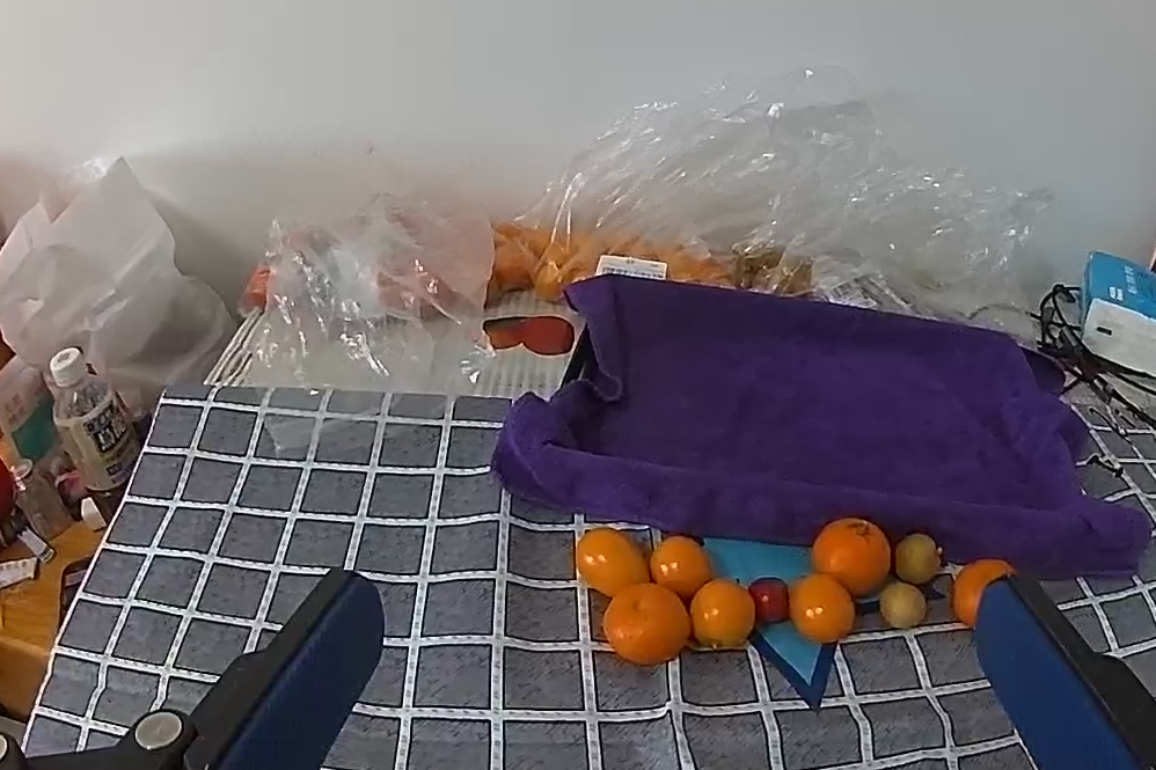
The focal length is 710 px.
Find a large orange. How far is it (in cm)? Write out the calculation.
Pixel: (644, 622)
Edge pixels: (607, 609), (687, 640)
Size in pixels = √((687 - 607)² + (640 - 609)²) = 86 px
Physical size ≈ 4.0 cm
Depth = focal length × physical size / size in pixels = 710 × 4.0 / 86 = 33.0 cm
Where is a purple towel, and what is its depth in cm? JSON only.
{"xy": [722, 412], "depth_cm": 47.2}
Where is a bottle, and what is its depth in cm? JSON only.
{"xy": [90, 412], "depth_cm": 40.4}
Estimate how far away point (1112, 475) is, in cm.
44.8
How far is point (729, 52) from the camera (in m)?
0.570
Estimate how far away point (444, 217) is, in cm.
53.5
